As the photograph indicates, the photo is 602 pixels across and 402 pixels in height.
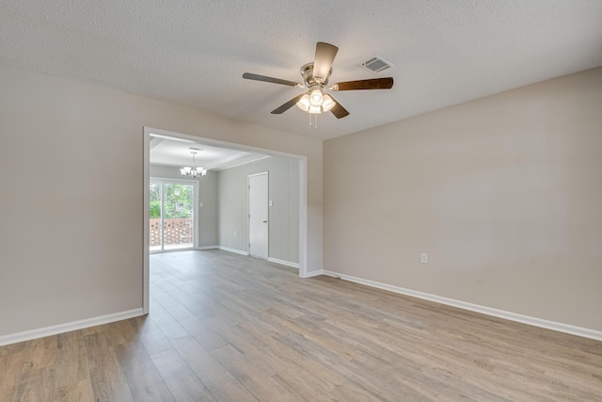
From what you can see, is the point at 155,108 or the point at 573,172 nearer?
the point at 573,172

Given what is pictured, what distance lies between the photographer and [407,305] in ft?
10.9

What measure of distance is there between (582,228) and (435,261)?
4.62 ft

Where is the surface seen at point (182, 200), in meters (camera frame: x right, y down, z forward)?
(-3.44, -0.03, 7.90)

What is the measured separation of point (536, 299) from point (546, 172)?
4.21 feet

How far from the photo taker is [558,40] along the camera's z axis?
6.85ft

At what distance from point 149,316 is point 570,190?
14.6ft

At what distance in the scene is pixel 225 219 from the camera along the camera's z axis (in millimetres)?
8031

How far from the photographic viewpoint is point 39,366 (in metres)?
2.02

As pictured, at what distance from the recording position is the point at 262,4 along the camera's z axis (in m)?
1.73

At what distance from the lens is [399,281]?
12.7ft

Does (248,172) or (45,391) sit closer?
(45,391)

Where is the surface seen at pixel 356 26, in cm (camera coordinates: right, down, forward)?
(40, -124, 192)

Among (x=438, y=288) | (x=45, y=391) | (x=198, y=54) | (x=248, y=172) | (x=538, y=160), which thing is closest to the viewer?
(x=45, y=391)

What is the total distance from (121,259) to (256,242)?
3860 mm

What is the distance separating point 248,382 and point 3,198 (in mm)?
2633

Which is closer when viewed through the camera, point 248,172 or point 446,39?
point 446,39

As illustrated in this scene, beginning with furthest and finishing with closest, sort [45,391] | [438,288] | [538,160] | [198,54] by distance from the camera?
1. [438,288]
2. [538,160]
3. [198,54]
4. [45,391]

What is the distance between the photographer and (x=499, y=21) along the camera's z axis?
189 cm

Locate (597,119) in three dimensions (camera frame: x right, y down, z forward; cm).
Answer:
(272, -75, 248)

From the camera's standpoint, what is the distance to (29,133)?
2494 mm

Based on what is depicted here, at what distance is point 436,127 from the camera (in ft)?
11.6

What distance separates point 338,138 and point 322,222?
154 cm
